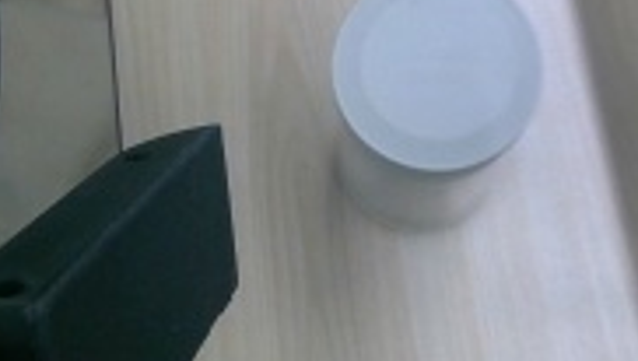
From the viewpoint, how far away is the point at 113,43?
1.354ft

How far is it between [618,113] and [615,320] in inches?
4.34

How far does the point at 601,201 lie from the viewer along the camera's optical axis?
0.385m

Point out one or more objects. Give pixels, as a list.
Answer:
- cylinder (432, 92)

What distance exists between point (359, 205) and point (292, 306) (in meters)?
0.058

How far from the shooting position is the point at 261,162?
0.399 metres

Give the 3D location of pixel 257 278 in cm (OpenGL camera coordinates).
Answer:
(-2.7, -4.7, -38.9)

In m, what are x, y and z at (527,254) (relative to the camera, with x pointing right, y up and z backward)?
(0.106, -0.038, -0.382)

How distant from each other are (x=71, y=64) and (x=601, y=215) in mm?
321

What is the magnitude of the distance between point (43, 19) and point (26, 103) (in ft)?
0.173

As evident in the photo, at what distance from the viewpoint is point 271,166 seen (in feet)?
1.307

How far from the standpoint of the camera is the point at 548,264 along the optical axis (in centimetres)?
38.1

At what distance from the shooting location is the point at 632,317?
1.224ft

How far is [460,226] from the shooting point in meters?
0.387

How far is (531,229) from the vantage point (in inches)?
15.11
